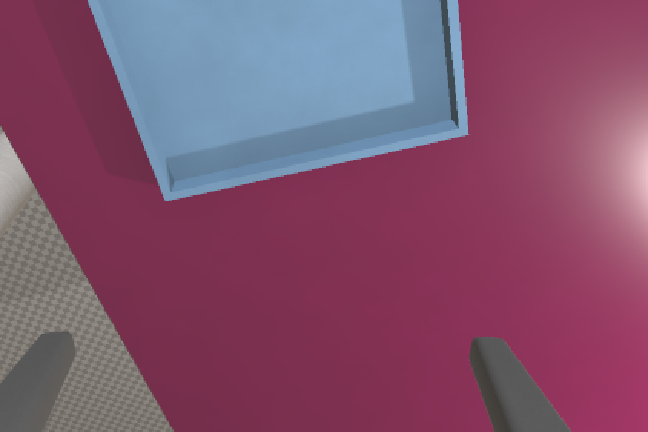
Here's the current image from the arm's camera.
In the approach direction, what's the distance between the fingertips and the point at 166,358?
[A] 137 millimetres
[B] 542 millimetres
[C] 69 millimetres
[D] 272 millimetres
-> [D] 272 millimetres
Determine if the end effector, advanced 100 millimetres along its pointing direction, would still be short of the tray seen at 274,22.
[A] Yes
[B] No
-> [A] Yes
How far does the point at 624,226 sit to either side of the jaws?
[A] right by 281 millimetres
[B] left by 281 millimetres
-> [A] right by 281 millimetres
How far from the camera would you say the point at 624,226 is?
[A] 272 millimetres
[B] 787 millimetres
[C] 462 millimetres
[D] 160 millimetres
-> [C] 462 millimetres
